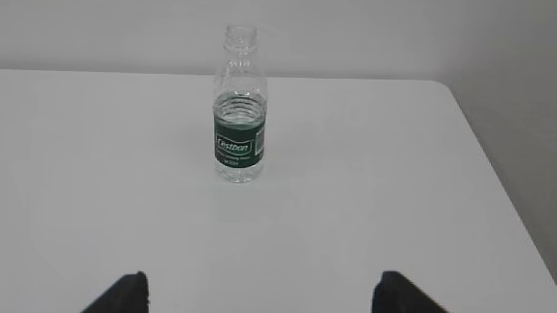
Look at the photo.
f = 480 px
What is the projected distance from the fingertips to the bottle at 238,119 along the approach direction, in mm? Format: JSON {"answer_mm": 387}
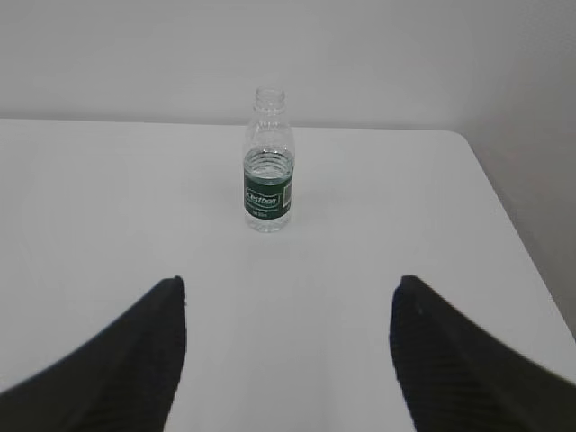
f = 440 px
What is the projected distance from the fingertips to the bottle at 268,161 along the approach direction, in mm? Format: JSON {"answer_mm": 357}
